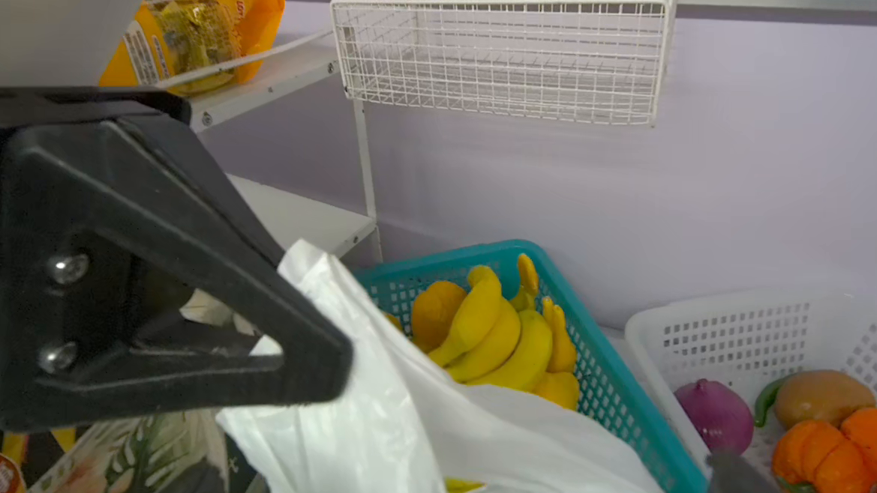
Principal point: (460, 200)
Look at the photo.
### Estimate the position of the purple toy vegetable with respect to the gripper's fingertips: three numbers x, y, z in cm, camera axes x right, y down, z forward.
23.5, 13.3, 35.8

